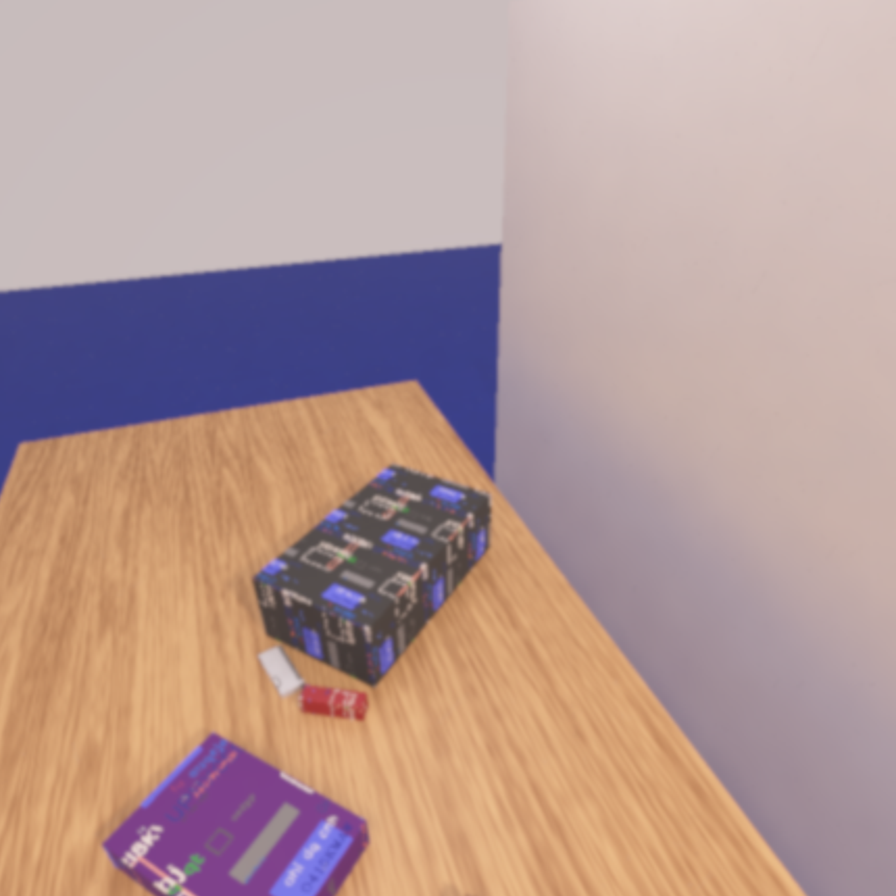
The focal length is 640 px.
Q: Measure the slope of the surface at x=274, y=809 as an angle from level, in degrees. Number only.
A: 0
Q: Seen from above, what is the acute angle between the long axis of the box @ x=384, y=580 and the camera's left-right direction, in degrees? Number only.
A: 60
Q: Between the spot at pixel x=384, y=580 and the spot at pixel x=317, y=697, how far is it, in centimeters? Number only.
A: 11.2
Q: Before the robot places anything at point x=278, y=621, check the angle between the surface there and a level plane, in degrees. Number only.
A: 90
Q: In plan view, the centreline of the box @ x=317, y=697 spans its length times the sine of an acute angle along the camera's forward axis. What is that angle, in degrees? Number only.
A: 10
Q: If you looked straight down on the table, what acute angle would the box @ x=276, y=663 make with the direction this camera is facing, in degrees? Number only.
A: 34
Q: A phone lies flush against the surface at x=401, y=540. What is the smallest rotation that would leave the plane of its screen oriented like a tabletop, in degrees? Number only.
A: 0
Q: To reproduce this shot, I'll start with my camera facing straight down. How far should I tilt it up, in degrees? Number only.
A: 59
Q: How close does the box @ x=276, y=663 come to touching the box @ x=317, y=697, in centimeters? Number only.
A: 1.2
